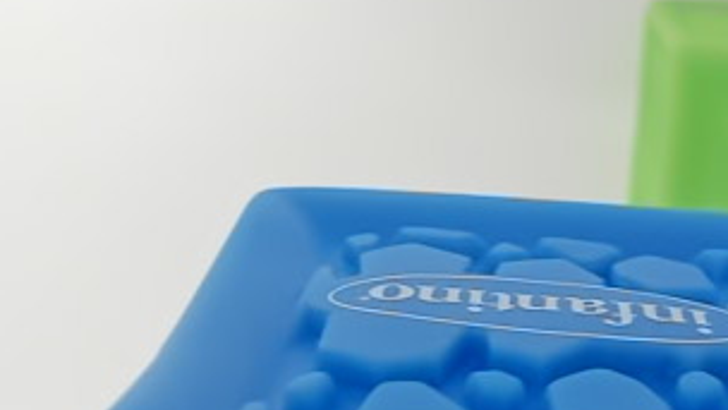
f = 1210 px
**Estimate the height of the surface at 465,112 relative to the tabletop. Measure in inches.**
0.0 inches

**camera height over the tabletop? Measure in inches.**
10.4 inches

